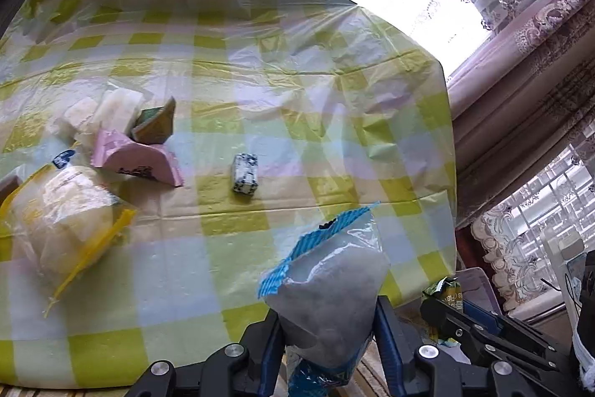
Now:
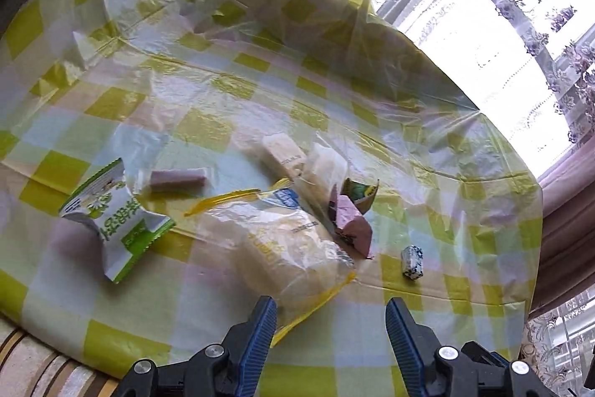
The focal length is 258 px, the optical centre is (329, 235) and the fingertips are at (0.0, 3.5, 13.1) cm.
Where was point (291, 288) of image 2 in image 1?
[46, 251]
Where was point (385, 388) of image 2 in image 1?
[215, 339]
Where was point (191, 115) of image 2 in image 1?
[18, 125]
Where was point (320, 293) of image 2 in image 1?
[79, 247]
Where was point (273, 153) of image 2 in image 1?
[72, 121]
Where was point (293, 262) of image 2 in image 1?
[45, 223]
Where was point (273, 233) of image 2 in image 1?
[37, 201]
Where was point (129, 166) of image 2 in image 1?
out of view
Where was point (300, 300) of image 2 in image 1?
[56, 262]
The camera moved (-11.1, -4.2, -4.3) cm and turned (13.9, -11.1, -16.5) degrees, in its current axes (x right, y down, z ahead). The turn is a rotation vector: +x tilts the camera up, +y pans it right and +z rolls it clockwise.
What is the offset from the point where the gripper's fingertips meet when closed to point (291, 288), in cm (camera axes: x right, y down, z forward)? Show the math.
Match in image 1: (46, 251)
Lens distortion: too large to triangulate
Depth by eye ≈ 14.3 cm
Right of the camera = (x - centre x) * depth / focal length = (291 - 329) * 14.3 / 258 = -2.1 cm
Down from the camera = (y - centre y) * depth / focal length = (288 - 235) * 14.3 / 258 = 2.9 cm
Offset = (right, down, depth) - fingertips = (-2.1, 2.9, 14.3) - (0.0, 3.5, 13.1) = (-2.1, -0.6, 1.2) cm
Between the fingers? maybe
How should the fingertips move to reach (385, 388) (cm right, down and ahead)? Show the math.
Match in image 1: (215, 339)
Lens distortion: too large to triangulate
Depth by eye ≈ 18.1 cm
Right of the camera ≈ 4.6 cm
Down from the camera ≈ 12.4 cm
Offset = (right, down, depth) - fingertips = (4.6, 12.4, 18.1) - (0.0, 3.5, 13.1) = (4.6, 8.9, 5.0) cm
Between the fingers? no
